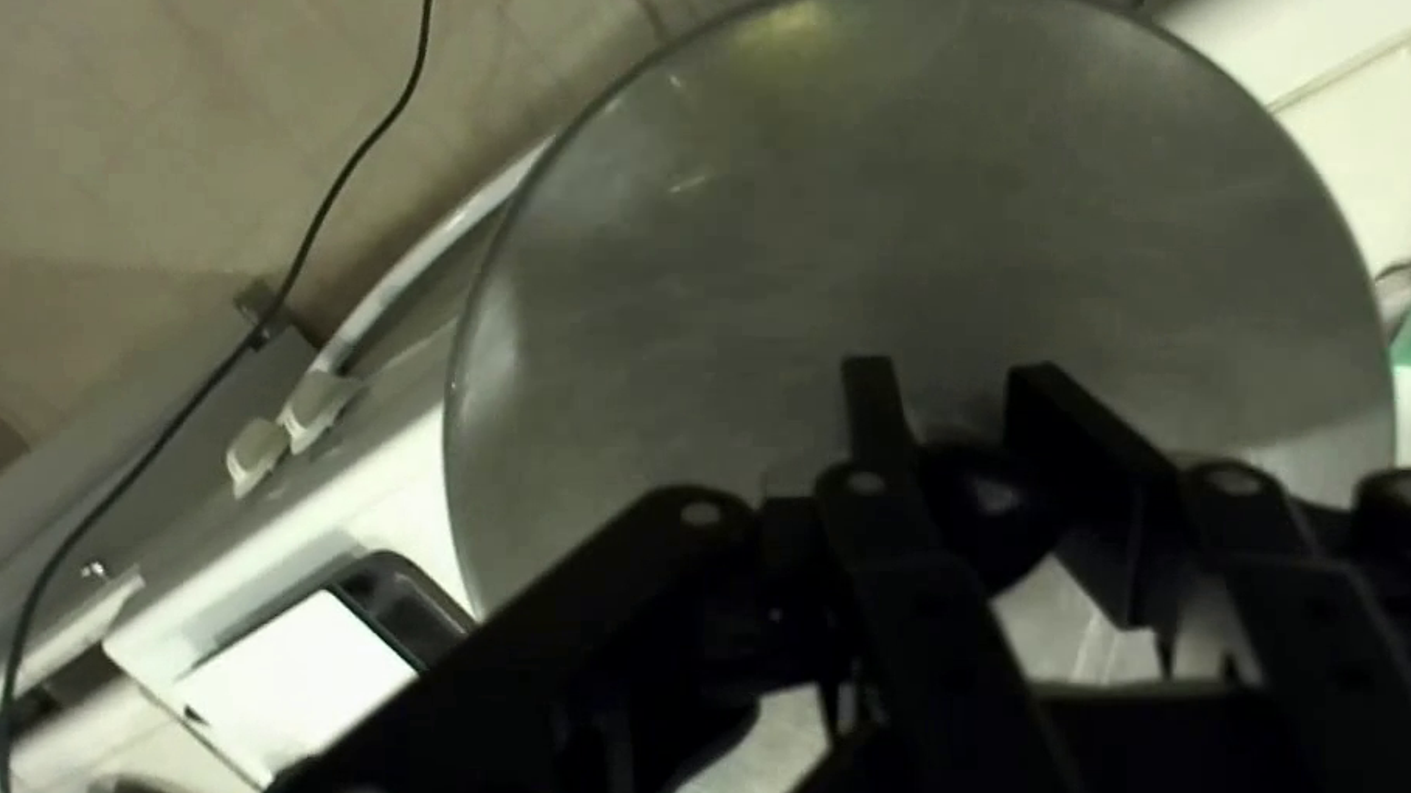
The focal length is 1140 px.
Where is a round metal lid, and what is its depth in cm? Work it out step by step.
Pixel: (930, 171)
Endpoints: (464, 317), (1333, 208)
Apparent size = √((1333 - 464)² + (317 - 208)²) = 876 px
Real size ≈ 13.0 cm
Distance = focal length · real size / apparent size = 1140 · 13.0 / 876 = 16.9 cm
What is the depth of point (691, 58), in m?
0.166
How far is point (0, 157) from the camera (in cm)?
207.9
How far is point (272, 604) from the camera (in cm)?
67.6
